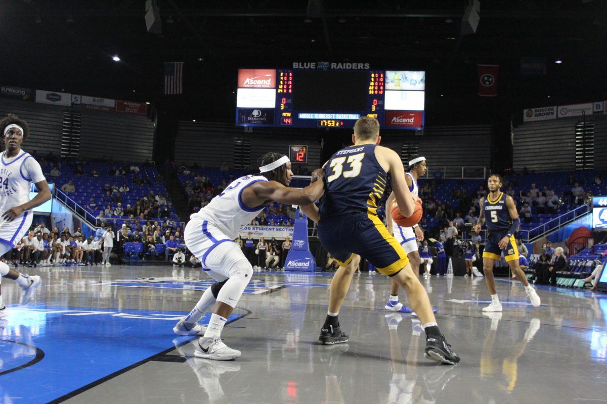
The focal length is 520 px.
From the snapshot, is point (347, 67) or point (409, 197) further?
point (347, 67)

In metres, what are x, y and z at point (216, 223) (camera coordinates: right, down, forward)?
(-0.68, 0.17, 4.08)

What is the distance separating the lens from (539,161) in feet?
99.9

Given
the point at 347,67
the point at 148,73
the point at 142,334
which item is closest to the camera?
the point at 142,334

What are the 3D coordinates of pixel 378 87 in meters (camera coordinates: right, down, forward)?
(2.85, -4.38, 20.03)

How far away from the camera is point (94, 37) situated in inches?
916

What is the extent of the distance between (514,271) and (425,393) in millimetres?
5486

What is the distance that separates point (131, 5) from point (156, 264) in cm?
1008

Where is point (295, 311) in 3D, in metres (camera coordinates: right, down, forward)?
(-0.10, 1.35, 6.43)

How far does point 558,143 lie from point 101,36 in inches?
971

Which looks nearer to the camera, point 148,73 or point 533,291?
point 533,291

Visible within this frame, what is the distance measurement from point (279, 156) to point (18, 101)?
30.8 m

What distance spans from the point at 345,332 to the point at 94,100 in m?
29.6

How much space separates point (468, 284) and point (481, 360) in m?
10.7

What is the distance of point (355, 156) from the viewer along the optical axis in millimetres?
4148

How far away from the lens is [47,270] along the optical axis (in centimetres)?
1457

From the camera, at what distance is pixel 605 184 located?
2391 cm

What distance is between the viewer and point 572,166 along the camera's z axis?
29.3 m

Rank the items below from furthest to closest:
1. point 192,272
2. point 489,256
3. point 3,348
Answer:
point 192,272 > point 489,256 > point 3,348

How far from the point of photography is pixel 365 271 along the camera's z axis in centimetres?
2061

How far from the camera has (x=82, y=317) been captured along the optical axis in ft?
16.9

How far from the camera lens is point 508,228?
759cm
